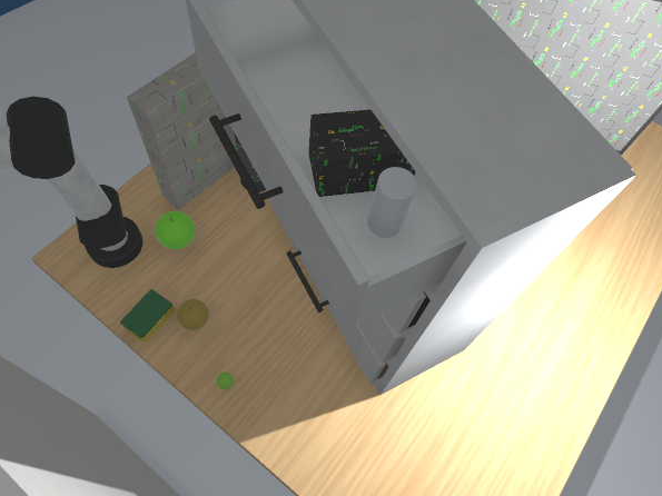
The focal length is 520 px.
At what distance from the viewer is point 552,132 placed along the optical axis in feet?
1.813

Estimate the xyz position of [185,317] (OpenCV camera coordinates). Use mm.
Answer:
(-274, 131, 985)

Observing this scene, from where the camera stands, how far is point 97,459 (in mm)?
1019

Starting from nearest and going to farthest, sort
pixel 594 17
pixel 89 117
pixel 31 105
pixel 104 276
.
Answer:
pixel 31 105 → pixel 594 17 → pixel 104 276 → pixel 89 117

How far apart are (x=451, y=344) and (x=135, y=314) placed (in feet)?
1.932

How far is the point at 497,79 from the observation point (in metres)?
0.585

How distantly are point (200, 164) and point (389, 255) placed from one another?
616 millimetres

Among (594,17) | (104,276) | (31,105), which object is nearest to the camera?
(31,105)

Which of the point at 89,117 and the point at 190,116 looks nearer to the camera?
the point at 190,116

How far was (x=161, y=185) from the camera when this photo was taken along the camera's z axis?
1.111 metres

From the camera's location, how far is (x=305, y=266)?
3.558 feet

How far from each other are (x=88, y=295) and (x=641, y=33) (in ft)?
3.692

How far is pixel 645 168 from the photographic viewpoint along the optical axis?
1312 millimetres

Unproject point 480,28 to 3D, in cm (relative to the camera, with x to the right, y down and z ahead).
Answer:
(17.7, -26.1, 62.4)

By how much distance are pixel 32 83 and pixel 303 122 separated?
90.42 inches

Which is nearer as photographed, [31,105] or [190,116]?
[31,105]

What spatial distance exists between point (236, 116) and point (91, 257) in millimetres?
591

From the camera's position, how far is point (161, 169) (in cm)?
103.7

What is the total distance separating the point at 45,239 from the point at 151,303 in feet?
4.396

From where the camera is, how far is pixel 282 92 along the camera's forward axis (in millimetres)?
739

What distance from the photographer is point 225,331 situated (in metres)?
1.030

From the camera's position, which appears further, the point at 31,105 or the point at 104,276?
the point at 104,276

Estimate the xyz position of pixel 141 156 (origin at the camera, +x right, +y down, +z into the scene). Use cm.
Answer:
(-83.6, -40.6, 231.1)
